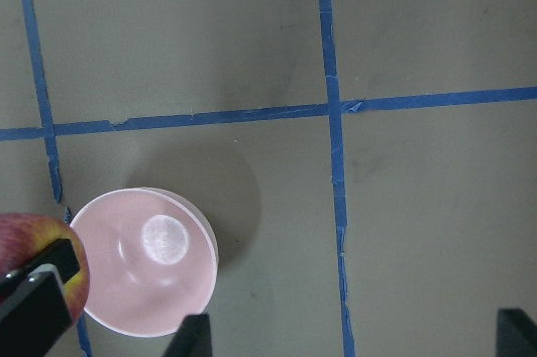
**Question:** what's the forward distance to the apple from the fingertips along the tool axis
**Answer:** 8.1 centimeters along the approach axis.

**Question:** In which direction and by how much should the end effector translate sideways to align with the apple?
**Answer:** 16.5 centimeters left, roughly.

**Question:** How far vertically does the apple sit from the gripper's forward line, in the gripper's own frame?
**Answer:** Shift 0.7 centimeters up to line up.

